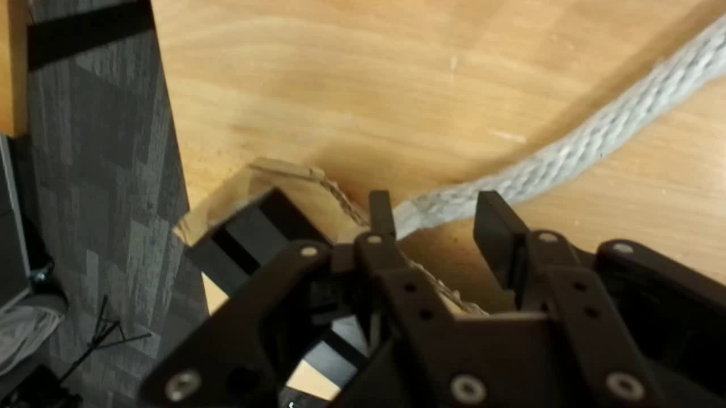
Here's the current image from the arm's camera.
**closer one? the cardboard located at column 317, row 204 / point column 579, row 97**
Looks like point column 579, row 97.

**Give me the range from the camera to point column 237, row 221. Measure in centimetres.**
Somewhere near 19.7 centimetres.

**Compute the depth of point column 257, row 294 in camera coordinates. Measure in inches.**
4.0 inches from the camera.

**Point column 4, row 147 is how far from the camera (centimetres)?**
The depth is 138.8 centimetres.

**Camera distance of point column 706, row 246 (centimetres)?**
Its depth is about 20.1 centimetres.

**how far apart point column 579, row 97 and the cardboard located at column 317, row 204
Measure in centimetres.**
My estimate is 13.0 centimetres.

